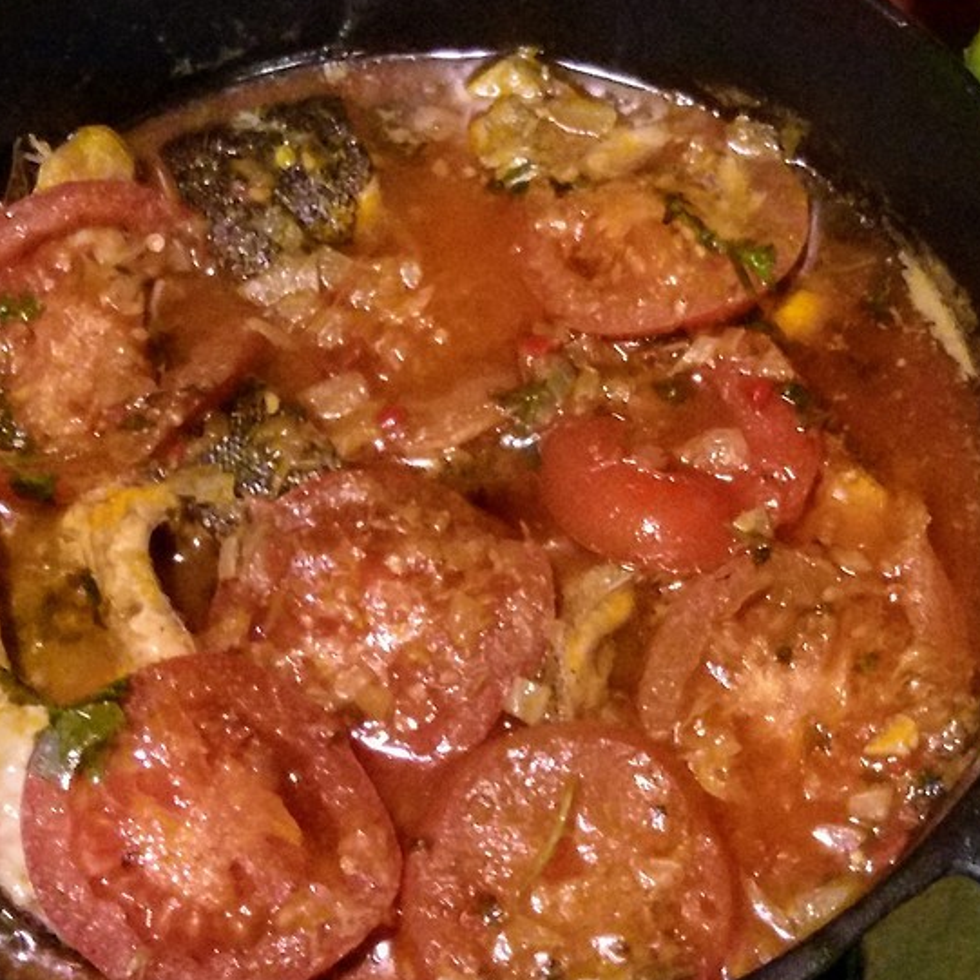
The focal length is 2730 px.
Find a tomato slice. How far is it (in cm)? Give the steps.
Location: (816, 712)
Endpoints: (801, 935), (819, 549)
Span in pixels = √((819 − 801)² + (935 − 549)²) = 386 px
Real span ≈ 7.9 cm
Depth = focal length × real span ÷ span in pixels = 2730 × 7.9 ÷ 386 = 55.9 cm
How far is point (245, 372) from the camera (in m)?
0.596
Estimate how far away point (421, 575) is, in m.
0.556
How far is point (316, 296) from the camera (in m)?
0.609
